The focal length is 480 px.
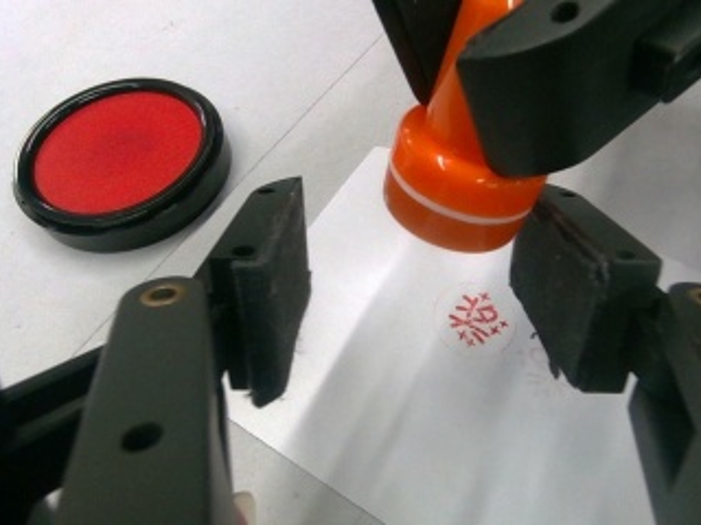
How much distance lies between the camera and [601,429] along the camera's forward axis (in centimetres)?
11.8

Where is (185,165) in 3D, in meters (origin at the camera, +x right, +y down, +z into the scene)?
(-0.054, -0.032, 0.158)

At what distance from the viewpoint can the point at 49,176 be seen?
0.525 feet

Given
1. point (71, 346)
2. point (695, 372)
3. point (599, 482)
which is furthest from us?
point (71, 346)

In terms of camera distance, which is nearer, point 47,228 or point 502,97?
point 502,97

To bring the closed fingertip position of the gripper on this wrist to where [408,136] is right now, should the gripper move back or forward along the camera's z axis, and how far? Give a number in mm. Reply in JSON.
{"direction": "back", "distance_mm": 27}

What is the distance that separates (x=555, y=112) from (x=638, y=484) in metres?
0.099

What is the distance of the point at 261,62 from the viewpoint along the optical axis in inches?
7.95

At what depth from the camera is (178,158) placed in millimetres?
160

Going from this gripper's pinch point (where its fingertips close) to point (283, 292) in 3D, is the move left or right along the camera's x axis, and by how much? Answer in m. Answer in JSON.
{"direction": "left", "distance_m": 0.023}

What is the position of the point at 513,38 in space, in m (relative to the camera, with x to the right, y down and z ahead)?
(0.020, -0.028, 0.058)

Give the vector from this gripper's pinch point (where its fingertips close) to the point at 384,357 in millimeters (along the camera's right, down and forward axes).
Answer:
(-2, 31, 26)

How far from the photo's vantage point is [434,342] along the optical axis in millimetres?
134

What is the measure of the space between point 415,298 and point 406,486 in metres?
0.052

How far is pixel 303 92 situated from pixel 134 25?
3.68 inches

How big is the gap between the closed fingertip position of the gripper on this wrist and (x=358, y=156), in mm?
73

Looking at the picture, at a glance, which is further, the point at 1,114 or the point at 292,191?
the point at 1,114

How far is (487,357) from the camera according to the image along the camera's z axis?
131 mm

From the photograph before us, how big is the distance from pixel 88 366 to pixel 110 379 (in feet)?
0.052

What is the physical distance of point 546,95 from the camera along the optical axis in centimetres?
6.0

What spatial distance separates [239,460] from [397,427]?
4.1cm

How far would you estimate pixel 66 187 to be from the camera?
0.515 feet

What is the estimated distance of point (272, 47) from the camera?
0.206 metres

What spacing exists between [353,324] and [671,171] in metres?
0.123

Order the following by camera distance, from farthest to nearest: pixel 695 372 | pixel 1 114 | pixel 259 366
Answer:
pixel 1 114 > pixel 259 366 > pixel 695 372

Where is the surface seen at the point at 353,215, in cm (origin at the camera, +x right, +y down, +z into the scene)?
(0.1, -1.6, 15.9)

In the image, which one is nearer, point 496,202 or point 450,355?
point 496,202
